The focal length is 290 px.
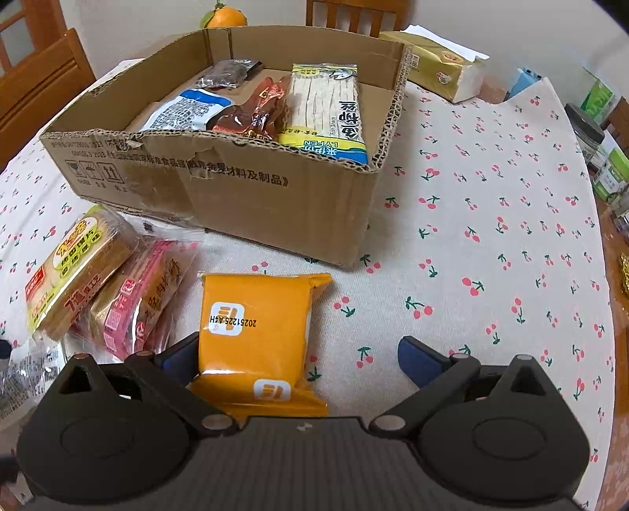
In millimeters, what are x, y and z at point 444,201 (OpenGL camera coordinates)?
(107, 52, -203)

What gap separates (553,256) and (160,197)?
0.995 feet

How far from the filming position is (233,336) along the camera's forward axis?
12.4 centimetres

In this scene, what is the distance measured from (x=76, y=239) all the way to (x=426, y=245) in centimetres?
22.0

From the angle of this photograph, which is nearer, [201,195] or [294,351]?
[294,351]

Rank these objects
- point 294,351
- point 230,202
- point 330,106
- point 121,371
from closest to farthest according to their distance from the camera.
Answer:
1. point 121,371
2. point 294,351
3. point 230,202
4. point 330,106

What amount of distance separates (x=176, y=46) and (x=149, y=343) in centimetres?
31.1

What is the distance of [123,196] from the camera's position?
6.90 inches

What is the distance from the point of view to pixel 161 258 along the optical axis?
14.2cm

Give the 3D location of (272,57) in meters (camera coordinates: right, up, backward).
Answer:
(-0.038, 0.252, -0.280)

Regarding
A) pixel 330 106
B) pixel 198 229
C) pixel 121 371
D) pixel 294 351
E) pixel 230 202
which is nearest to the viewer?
pixel 121 371

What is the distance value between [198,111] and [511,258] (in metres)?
0.277

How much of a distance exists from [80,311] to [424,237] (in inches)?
8.50

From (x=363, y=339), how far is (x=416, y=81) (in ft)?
1.117

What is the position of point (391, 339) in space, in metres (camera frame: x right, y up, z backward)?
(0.047, -0.038, -0.152)

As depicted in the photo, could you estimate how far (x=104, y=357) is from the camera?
139 mm

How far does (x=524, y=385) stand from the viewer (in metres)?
0.070

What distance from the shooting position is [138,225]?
183mm

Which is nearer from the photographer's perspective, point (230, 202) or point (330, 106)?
point (230, 202)

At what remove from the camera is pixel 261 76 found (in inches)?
11.10

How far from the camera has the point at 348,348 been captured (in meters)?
0.150

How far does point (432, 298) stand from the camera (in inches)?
6.46

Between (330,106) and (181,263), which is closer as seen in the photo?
(181,263)
